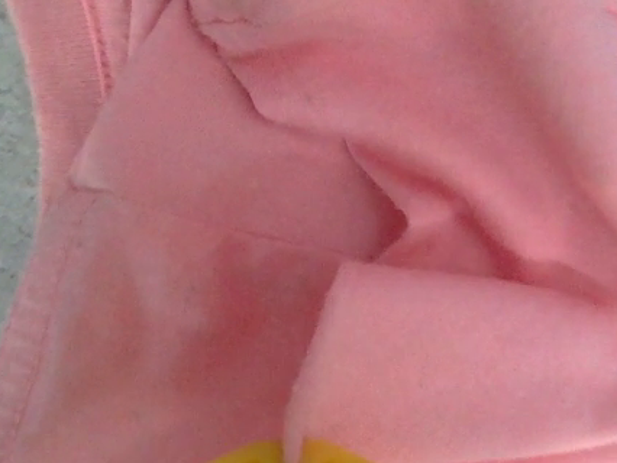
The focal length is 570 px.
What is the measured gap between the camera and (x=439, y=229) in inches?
4.45

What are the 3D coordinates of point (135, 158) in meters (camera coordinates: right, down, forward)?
(-0.031, -0.013, 0.102)

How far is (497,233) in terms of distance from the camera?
0.370 ft

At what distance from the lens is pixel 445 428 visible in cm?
10.3

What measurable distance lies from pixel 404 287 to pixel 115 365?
5.7cm

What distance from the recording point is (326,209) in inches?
4.45

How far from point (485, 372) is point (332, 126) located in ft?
0.176

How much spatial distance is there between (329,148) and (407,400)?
0.161ft

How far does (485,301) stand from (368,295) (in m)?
0.023

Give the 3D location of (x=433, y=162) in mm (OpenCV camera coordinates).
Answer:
(23, -13, 107)

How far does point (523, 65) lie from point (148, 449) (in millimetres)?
98

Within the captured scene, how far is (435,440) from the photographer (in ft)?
0.338

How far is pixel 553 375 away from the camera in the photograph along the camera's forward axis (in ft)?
0.357

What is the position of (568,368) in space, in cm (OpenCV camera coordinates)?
(5.0, 2.6, 11.0)

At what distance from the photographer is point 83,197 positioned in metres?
0.104

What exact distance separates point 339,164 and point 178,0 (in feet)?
0.136

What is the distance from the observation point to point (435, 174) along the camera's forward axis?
4.27 inches

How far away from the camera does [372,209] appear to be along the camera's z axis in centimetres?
11.5
